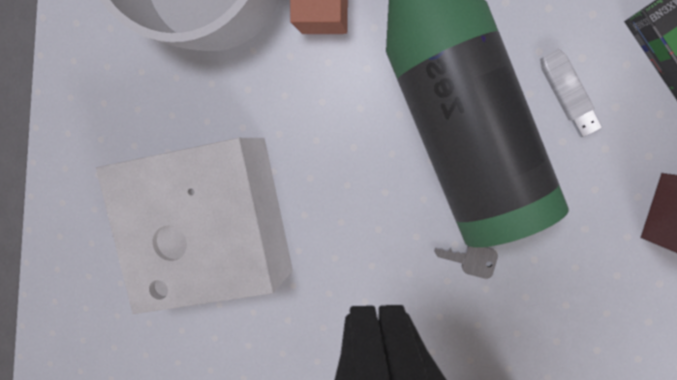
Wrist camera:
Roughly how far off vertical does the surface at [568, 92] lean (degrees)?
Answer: About 90°.
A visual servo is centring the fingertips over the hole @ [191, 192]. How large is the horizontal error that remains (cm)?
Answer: About 11.9 centimetres.
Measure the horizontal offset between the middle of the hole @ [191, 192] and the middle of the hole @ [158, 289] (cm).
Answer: About 6.5 centimetres.
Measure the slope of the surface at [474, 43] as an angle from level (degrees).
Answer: About 21°.
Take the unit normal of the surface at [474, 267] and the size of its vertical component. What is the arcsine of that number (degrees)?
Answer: About 90°.
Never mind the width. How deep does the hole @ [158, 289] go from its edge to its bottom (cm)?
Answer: About 0.6 centimetres.
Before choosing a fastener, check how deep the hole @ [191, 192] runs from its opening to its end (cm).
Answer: About 0.4 centimetres.
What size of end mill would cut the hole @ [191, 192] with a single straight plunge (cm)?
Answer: About 0.4 centimetres.
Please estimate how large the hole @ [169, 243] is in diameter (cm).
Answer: About 2.2 centimetres.
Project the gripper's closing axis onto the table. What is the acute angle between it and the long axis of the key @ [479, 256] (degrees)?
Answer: About 14°.
